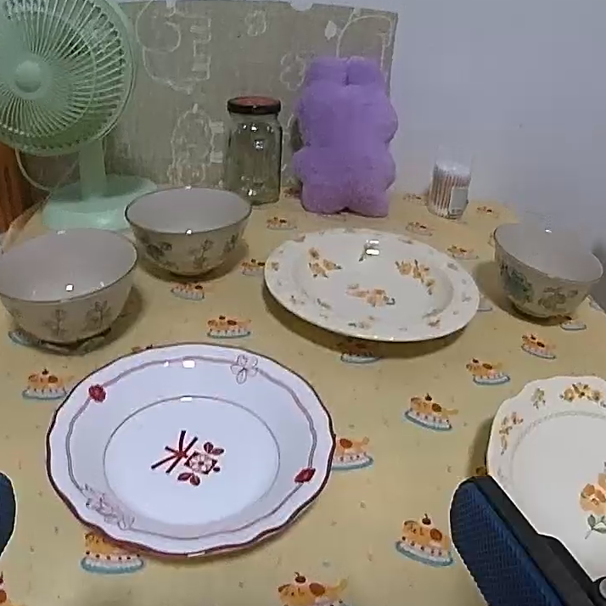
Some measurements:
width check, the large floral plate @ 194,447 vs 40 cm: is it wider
No
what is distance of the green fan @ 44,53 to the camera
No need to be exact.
Roughly 47 cm from the viewpoint.
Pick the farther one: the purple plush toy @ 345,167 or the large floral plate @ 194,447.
The purple plush toy is the more distant one.
